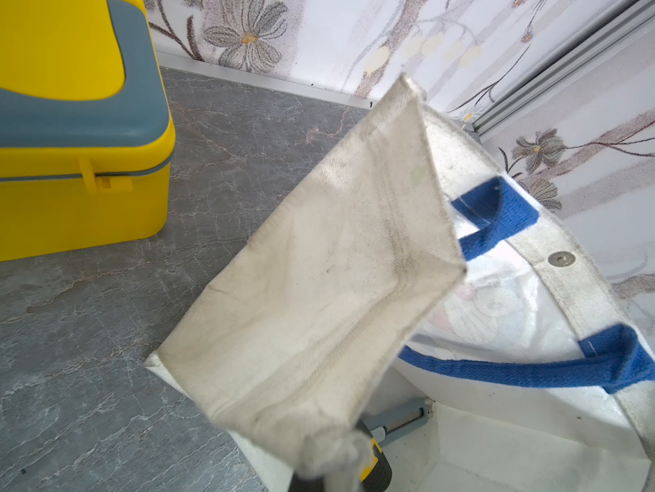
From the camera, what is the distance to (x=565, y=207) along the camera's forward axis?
59.4 centimetres

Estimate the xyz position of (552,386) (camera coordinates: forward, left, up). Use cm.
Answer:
(16.6, -13.5, -7.9)

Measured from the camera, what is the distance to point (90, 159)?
13.2cm

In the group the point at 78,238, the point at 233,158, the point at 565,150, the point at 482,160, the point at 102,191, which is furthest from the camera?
the point at 565,150

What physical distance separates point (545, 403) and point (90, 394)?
35.0 centimetres

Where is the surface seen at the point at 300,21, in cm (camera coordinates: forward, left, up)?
(34.5, 3.5, 26.8)

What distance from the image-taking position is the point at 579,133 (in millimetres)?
554

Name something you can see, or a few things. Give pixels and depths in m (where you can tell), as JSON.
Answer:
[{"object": "yellow-black knife", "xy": [376, 463]}, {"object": "yellow box", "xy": [34, 128], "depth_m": 0.117}, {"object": "pouch", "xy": [310, 277]}]

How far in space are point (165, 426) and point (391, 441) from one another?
0.21 meters

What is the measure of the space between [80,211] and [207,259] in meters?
0.11

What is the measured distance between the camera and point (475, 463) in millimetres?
262

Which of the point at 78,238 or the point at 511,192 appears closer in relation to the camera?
the point at 511,192

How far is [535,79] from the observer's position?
590 millimetres

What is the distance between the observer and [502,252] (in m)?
0.15

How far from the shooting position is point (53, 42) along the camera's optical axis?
12.5 cm

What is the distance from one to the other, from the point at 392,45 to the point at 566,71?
0.40 metres

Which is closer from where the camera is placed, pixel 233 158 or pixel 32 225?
pixel 32 225

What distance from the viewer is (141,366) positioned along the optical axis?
22.0 centimetres
